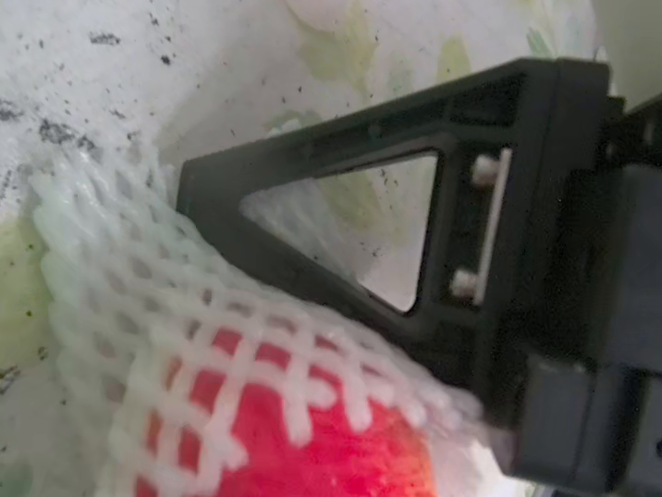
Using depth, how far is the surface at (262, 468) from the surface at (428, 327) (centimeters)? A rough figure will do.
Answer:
5cm
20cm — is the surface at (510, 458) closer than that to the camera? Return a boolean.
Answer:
true
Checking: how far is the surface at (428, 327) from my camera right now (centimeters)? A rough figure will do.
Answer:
12cm
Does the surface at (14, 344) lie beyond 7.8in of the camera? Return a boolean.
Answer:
false
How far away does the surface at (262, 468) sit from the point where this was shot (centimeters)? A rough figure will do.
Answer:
9cm
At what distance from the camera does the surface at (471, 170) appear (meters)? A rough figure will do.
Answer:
0.13m
